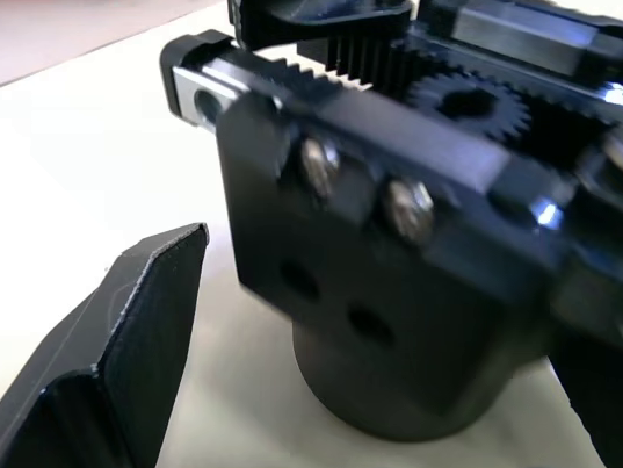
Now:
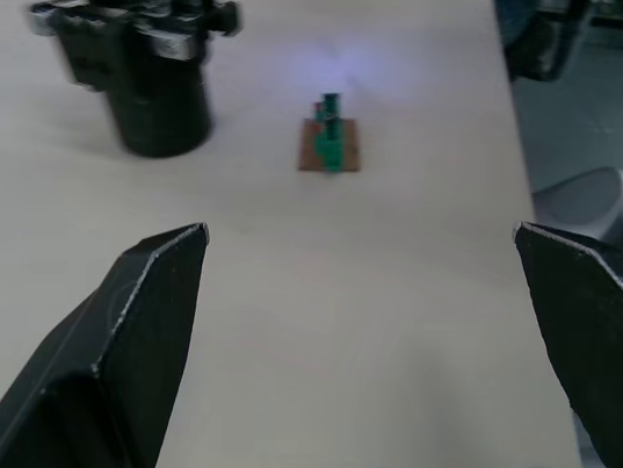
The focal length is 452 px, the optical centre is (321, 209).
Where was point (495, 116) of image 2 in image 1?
out of view
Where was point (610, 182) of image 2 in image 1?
out of view
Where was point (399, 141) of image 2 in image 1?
out of view
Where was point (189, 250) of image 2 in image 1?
on the gripper
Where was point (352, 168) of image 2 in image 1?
out of view
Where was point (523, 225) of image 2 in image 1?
on the gripper
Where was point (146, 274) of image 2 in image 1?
on the gripper
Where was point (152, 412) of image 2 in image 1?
on the gripper
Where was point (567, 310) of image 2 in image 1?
on the gripper
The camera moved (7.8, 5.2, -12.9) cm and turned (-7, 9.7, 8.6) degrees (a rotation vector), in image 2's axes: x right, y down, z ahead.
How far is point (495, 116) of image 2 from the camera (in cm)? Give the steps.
In image 1: out of view, so can't triangulate
Depth by eye: about 23.9 cm
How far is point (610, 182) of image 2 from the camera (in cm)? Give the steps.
In image 1: out of view, so can't triangulate
Depth by eye: about 36.6 cm
